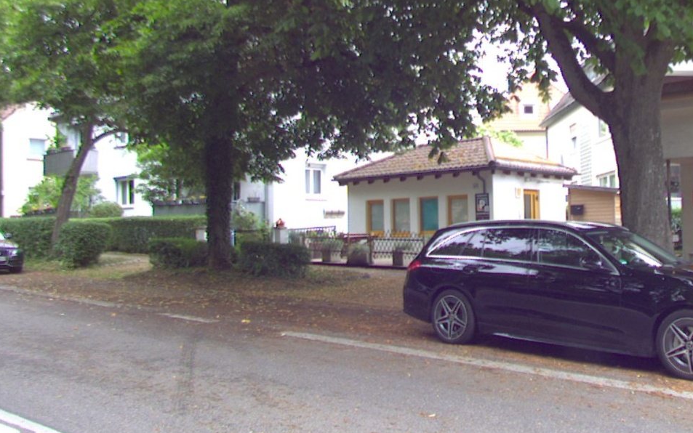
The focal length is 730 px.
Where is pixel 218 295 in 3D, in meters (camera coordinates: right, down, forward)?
(-2.47, 1.52, 14.99)

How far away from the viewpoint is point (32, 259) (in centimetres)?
2452

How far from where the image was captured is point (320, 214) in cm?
2929

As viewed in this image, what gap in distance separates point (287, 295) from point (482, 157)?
9.17m

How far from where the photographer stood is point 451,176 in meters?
21.7

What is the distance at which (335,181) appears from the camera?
2478 centimetres

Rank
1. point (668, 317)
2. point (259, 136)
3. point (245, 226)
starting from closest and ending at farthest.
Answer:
point (668, 317) < point (259, 136) < point (245, 226)

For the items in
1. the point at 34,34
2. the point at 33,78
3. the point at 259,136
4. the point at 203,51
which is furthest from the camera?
the point at 259,136

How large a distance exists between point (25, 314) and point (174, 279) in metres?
5.40

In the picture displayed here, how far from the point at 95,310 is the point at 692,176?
1245cm

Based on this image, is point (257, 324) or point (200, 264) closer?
point (257, 324)

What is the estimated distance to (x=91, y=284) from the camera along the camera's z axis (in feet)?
60.7

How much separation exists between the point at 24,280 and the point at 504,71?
43.6ft

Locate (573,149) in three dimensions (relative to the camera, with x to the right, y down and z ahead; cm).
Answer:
(1123, -324, 3469)

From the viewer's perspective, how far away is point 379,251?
23882 mm

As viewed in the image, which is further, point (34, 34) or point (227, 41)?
point (34, 34)

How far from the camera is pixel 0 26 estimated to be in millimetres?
16457

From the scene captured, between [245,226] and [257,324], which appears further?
[245,226]

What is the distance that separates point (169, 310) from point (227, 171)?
5528 mm

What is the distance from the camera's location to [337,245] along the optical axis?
70.6ft

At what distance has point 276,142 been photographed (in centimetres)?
1940

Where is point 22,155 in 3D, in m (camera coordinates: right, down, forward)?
(-19.16, -3.60, 46.85)

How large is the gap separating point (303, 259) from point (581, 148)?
20.9m
